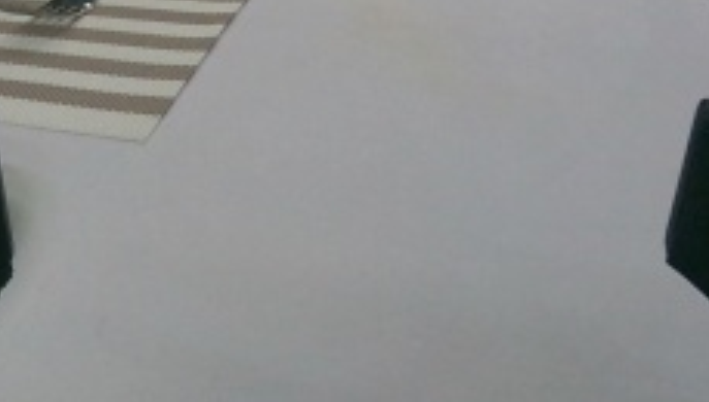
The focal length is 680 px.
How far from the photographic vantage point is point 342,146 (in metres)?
0.23

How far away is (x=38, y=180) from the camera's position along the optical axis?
0.21m

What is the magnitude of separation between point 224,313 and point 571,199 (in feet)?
0.35

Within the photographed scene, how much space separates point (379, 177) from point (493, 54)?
0.287ft

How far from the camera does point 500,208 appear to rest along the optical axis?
0.668 ft

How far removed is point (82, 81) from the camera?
0.840ft

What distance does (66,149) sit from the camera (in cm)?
22.5

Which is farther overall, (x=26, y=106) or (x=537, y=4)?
(x=537, y=4)

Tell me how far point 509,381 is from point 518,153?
0.08m

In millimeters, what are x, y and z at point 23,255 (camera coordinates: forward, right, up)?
(190, -97, -16)

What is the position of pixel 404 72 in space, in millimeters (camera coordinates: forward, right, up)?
(259, 19, 50)

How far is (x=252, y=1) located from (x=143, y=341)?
188 millimetres

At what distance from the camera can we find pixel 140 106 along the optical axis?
0.24 m

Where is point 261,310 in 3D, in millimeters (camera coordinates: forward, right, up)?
(176, -24, -28)

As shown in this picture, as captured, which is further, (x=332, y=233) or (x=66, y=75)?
(x=66, y=75)

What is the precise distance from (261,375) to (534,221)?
8.9 cm

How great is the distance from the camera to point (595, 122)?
234 mm

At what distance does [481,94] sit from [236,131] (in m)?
0.09

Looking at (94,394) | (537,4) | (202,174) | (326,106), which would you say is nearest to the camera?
(94,394)

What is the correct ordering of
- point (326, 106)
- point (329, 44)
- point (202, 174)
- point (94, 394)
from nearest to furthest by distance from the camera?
point (94, 394), point (202, 174), point (326, 106), point (329, 44)

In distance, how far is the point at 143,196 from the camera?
8.20 inches

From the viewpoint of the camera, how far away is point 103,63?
0.27m

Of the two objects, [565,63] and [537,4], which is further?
[537,4]
